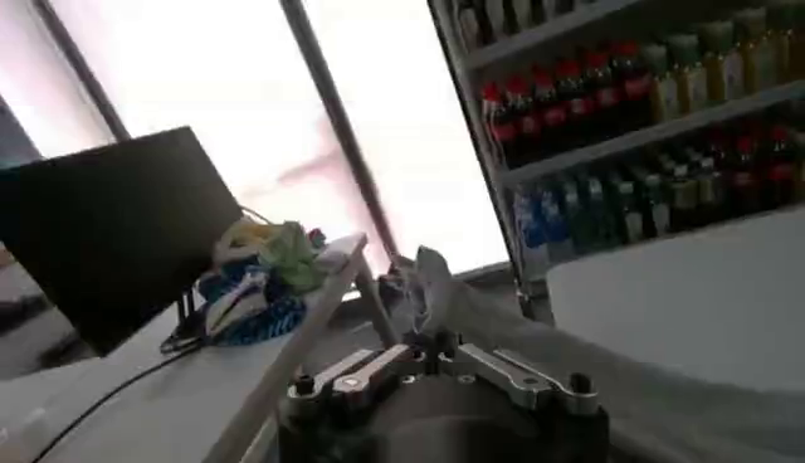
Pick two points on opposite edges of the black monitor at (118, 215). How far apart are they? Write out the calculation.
True span ≈ 30.5 cm
Opposite edges: (72, 154), (180, 295)
Span in the image = √((180 − 72)² + (295 − 154)²) = 178 px
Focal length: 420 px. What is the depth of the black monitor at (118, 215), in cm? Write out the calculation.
Distance = focal length × true span / span in the image = 420 × 30.5 / 178 = 72.0 cm
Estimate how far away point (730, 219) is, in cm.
117.1
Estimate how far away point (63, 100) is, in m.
2.17
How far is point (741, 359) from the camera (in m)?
0.33
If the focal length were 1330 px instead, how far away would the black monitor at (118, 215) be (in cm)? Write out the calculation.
Distance = focal length × true span / span in the image = 1330 × 30.5 / 178 = 227.9 cm
